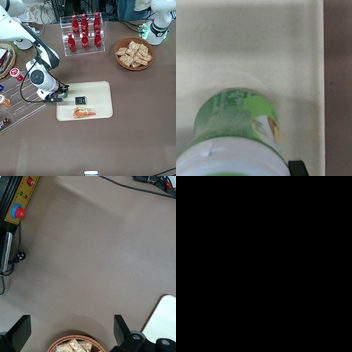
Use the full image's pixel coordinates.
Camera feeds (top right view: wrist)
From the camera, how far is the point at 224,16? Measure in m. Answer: About 0.189 m from the camera.
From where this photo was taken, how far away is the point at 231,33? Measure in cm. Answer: That's 19.2 cm.
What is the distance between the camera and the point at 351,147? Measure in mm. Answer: Somewhere near 212 mm.
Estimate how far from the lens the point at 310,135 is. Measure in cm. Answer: Maybe 20.9 cm.
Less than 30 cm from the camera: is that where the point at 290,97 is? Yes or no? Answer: Yes
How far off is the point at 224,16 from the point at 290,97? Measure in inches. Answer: Estimated: 2.4 in.
